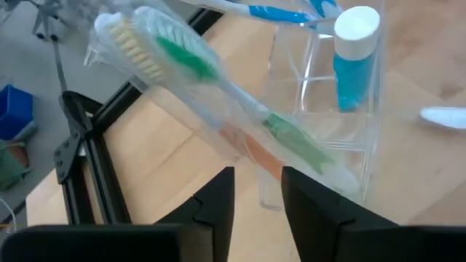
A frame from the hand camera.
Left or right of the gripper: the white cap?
Pretty sure it's right.

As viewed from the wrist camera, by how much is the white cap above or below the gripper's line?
7cm up in the tool frame.

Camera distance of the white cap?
Looks like 13cm.

